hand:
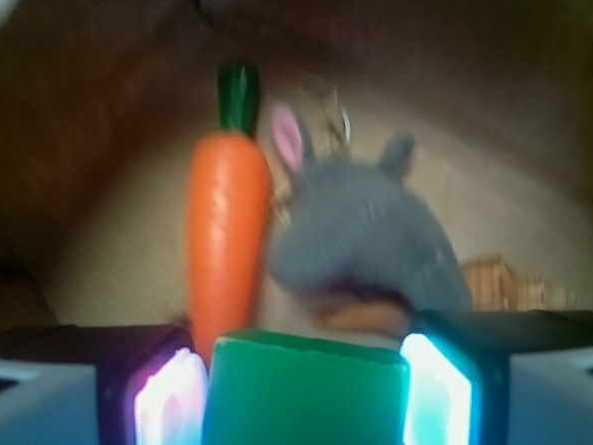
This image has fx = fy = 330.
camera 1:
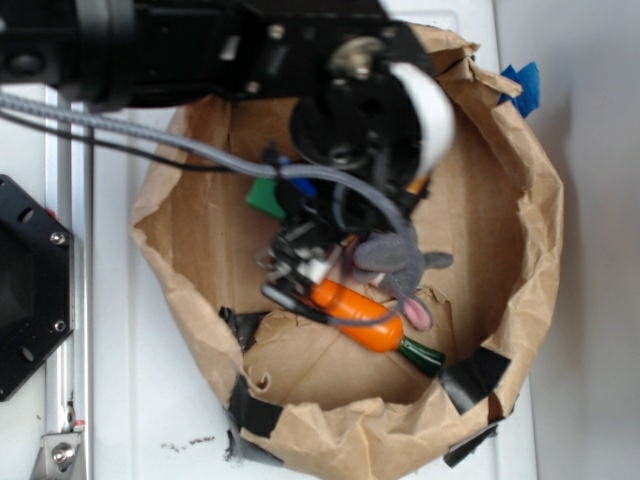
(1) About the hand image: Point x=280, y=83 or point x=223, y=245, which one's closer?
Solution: point x=223, y=245
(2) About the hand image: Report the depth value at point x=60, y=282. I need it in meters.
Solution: 0.144
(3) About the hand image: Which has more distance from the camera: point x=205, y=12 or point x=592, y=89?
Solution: point x=205, y=12
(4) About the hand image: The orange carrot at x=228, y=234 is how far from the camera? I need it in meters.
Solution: 0.110
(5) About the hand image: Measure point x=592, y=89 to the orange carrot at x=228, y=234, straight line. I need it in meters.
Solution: 0.125
